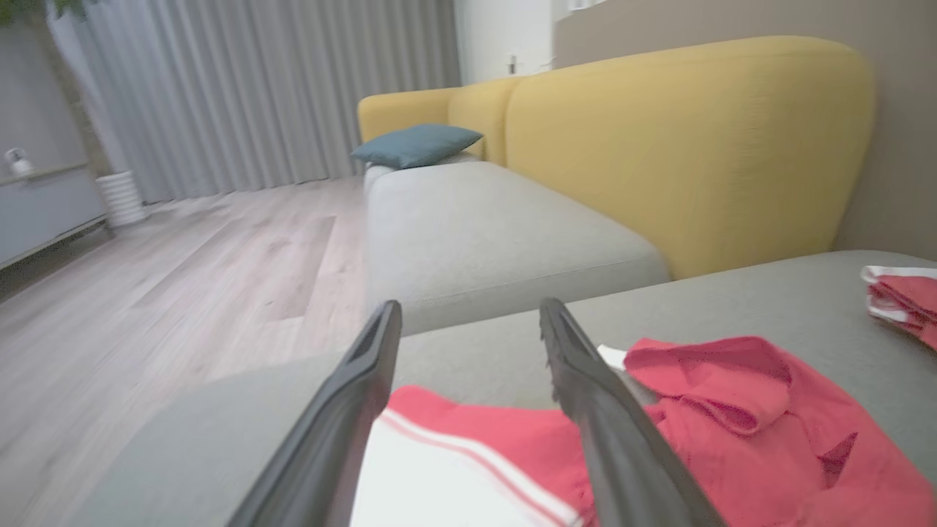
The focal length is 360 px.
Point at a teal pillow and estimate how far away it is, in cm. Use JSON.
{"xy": [417, 143], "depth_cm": 158.2}
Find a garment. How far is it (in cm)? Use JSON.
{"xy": [732, 424], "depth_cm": 21.9}
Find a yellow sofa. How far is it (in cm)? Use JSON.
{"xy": [696, 146], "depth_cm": 60.7}
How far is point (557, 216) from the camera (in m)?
0.79
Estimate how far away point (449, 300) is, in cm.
57.5
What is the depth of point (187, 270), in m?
1.65
